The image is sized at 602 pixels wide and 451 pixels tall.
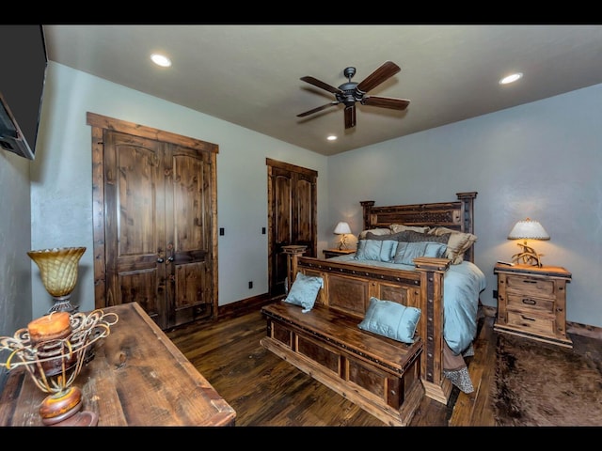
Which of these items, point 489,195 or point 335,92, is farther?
point 489,195

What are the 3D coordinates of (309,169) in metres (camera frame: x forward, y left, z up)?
(4.89, -0.19, 1.17)

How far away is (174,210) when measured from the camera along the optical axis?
3.01 metres

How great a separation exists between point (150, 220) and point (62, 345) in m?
2.39

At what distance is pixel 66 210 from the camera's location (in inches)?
89.4

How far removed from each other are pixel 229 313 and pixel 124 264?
59.9 inches

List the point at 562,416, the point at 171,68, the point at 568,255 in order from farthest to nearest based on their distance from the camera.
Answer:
the point at 568,255 → the point at 171,68 → the point at 562,416

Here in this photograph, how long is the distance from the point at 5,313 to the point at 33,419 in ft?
2.82

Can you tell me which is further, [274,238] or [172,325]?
[274,238]

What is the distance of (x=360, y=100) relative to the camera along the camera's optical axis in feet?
7.59

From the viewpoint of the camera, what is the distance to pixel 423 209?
12.7ft

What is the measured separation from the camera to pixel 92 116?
2408 mm

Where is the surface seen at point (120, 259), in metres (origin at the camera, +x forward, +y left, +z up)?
(2.60, 2.00, -0.38)

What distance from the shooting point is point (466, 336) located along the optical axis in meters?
1.99

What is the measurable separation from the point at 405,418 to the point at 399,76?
2974 mm

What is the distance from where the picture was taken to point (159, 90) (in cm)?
268

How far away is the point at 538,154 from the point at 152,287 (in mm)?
5121

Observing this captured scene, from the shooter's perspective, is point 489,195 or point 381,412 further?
point 489,195

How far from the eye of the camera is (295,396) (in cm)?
186

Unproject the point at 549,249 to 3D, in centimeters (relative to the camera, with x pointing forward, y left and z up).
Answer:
(297, -315, -30)

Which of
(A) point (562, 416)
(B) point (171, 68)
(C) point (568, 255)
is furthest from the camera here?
(C) point (568, 255)

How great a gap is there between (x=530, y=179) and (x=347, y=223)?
2.83 m

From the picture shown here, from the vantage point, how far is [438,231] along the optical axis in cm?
337
